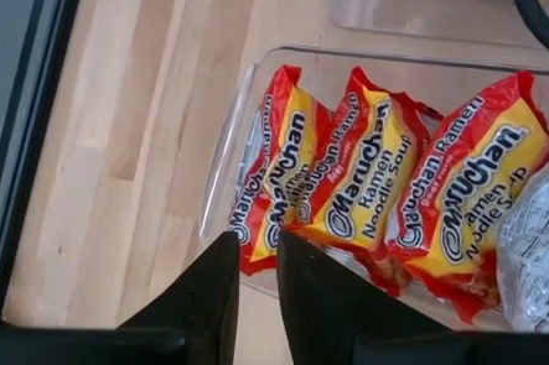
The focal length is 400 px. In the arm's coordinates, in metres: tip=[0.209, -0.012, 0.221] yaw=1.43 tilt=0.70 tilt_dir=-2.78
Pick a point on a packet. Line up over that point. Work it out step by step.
Packet: at (493, 141)
Going straight down, the gripper lands at: (343, 266)
Error right in the image ≈ 0.094 m
Error up in the image ≈ 0.063 m
Image right, in the arm's axes = (cos(yaw), sin(yaw)) = (cos(1.43), sin(1.43)) = (0.140, 0.990)
Image up, in the arm's axes = (-sin(yaw), cos(yaw)) = (-0.990, 0.140)
Move = error right * image right + error up * image up = 0.094 * (0.140, 0.990) + 0.063 * (-0.990, 0.140) = (-0.049, 0.102) m
New position = tip + move = (0.209, -0.012) + (-0.049, 0.102) = (0.160, 0.090) m
Distance to move = sqrt((-0.049)^2 + 0.102^2) = 0.113 m
Lined up before moving (within 0.02 m)? 0.113 >= 0.02, so no
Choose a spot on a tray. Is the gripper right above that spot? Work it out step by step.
Tray: at (439, 81)
Going straight down, the gripper lands at: (343, 266)
Error right in the image ≈ 0.086 m
Error up in the image ≈ 0.141 m
Image right, in the arm's axes = (cos(yaw), sin(yaw)) = (cos(1.43), sin(1.43)) = (0.140, 0.990)
Image up, in the arm's axes = (-sin(yaw), cos(yaw)) = (-0.990, 0.140)
Move = error right * image right + error up * image up = 0.086 * (0.140, 0.990) + 0.141 * (-0.990, 0.140) = (-0.128, 0.105) m
New position = tip + move = (0.209, -0.012) + (-0.128, 0.105) = (0.081, 0.093) m
Distance to move = sqrt((-0.128)^2 + 0.105^2) = 0.166 m
Lined up (within 0.02 m)? 0.166 >= 0.02, so no
